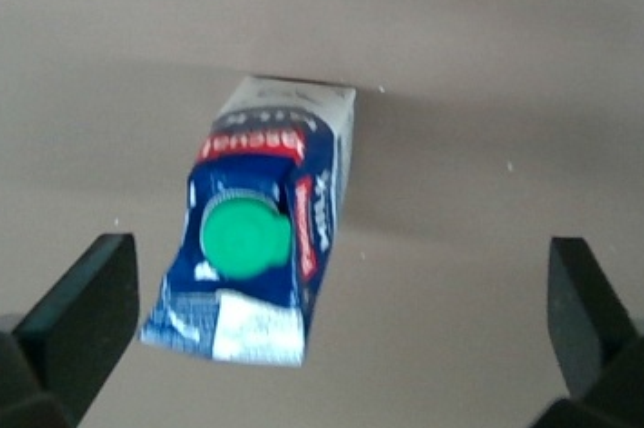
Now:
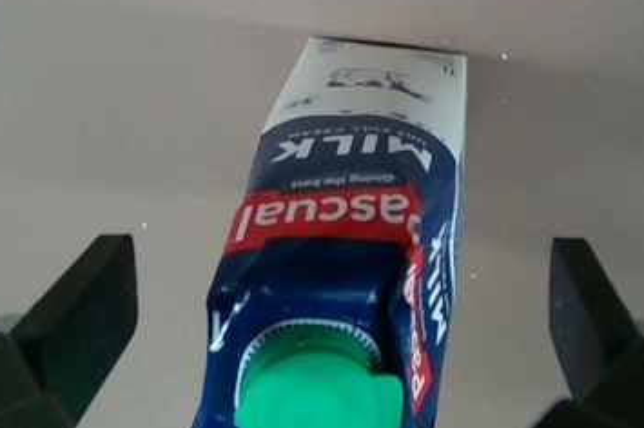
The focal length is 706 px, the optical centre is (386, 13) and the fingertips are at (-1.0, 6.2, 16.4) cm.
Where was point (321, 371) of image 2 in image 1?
[247, 214]
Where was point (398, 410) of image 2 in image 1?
[287, 239]
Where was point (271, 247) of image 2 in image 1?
[222, 158]
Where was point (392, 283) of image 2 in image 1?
[287, 175]
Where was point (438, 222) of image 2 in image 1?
[320, 166]
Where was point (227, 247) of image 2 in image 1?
[197, 161]
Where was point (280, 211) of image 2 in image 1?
[227, 143]
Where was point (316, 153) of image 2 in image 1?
[248, 121]
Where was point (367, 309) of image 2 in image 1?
[273, 187]
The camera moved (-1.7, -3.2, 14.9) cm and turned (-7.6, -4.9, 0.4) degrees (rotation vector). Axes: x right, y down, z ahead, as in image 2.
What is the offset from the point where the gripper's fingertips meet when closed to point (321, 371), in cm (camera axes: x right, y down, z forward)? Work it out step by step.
Match in image 1: (247, 214)
Lens distortion: small
Without the rotation = (247, 214) rotated by (7.6, 4.9, -0.4) degrees = (313, 115)
Parallax in y = 115 - 371 = -256 px
Pixels from centre = 115 - 13 = 102 px
Depth = (focal length · move down - pixels from centre · move ahead) / parallax = (706 · (-3.2) - 102 · 14.9) / (-256) = (-2259.2 - 1519.8) / (-256) = -3779 / (-256) = 14.8 cm
Right of the camera = (x - centre x) · depth / focal length = (321 - 386) · 14.8 / 706 = -1.4 cm
Down from the camera = (y - centre y) · depth / focal length = (371 - 13) · 14.8 / 706 = 7.5 cm
From the fingertips = (right, down, depth) - fingertips = (-1.4, 7.5, 14.8) - (-1.0, 6.2, 16.4) = (-0.4, 1.3, -1.6) cm
If I closed now, would that point be between the fingertips? maybe
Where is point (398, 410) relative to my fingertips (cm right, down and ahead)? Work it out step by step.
Match in image 1: (287, 239)
Lens distortion: small
Without the rotation = (287, 239) rotated by (7.6, 4.9, -0.4) degrees = (351, 138)
Parallax in y = 138 - 410 = -272 px
Pixels from centre = 138 - 13 = 125 px
Depth = (focal length · move down - pixels from centre · move ahead) / parallax = (706 · (-3.2) - 125 · 14.9) / (-272) = (-2259.2 - 1862.5) / (-272) = -4121.7 / (-272) = 15.2 cm
Right of the camera = (x - centre x) · depth / focal length = (398 - 386) · 15.2 / 706 = 0.3 cm
Down from the camera = (y - centre y) · depth / focal length = (410 - 13) · 15.2 / 706 = 8.5 cm
From the fingertips = (right, down, depth) - fingertips = (0.3, 8.5, 15.2) - (-1.0, 6.2, 16.4) = (1.3, 2.3, -1.2) cm
If I closed now, would that point be between the fingertips? no
